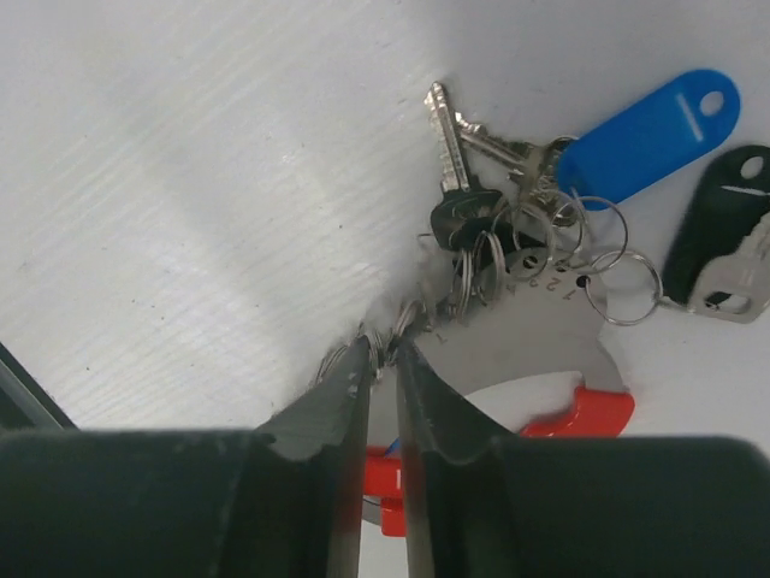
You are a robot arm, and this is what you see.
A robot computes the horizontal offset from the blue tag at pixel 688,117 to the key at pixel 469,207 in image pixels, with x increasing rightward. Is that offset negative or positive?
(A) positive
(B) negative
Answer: (B) negative
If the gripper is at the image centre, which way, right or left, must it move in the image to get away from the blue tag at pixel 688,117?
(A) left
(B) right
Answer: (A) left
